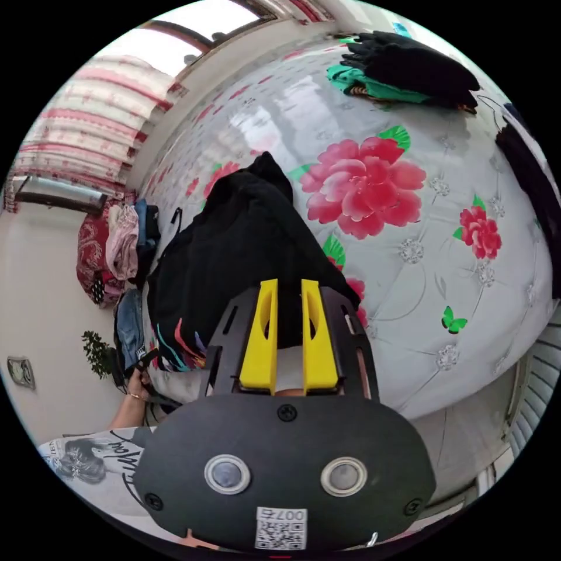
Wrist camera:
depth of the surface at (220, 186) 12.8 in
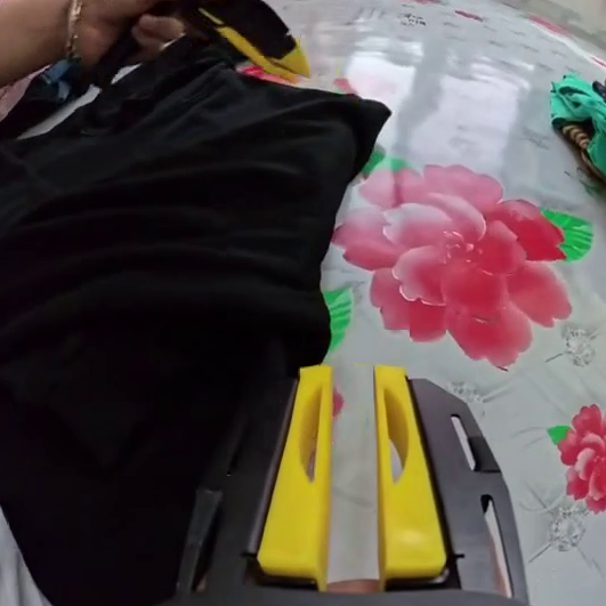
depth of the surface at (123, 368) 7.3 in
